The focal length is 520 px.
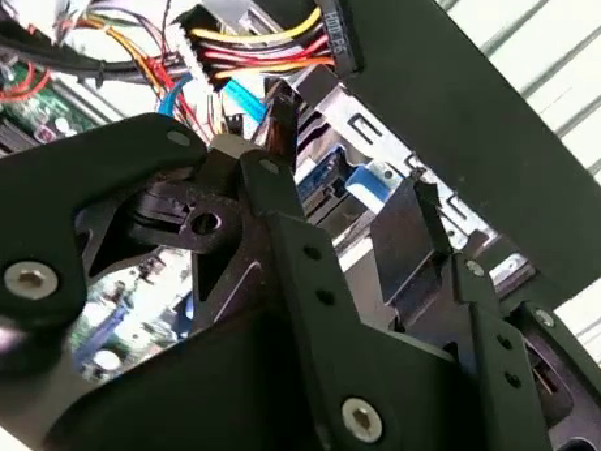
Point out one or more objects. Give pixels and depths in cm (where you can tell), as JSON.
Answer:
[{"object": "green motherboard", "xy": [31, 120], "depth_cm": 34.1}, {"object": "black case wall", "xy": [468, 90], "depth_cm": 16.3}, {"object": "black power connector", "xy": [331, 25], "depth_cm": 14.6}, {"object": "blue flat cable", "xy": [240, 95]}, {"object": "ribbed metal table", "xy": [586, 0], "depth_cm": 31.2}]

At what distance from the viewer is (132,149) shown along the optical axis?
97mm

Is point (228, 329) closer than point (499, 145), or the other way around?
point (228, 329)

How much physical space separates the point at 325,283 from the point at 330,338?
0.012 metres

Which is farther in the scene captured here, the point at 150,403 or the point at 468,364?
the point at 468,364

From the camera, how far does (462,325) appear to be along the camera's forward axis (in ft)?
0.322

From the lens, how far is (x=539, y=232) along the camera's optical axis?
18.8cm

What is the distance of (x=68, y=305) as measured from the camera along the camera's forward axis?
65 mm

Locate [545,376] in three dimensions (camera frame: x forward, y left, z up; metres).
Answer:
(0.107, -0.051, -0.031)

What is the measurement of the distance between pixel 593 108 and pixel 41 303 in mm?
378

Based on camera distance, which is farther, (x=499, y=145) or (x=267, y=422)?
(x=499, y=145)

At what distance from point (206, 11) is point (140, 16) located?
18.0 centimetres

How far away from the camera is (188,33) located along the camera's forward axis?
15.6 centimetres

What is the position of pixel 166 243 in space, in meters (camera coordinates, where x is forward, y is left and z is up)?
(0.107, 0.028, -0.004)

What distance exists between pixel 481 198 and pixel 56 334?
0.501 feet

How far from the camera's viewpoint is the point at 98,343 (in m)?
0.436

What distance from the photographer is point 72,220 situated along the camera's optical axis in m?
0.077

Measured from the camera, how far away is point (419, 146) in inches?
6.83
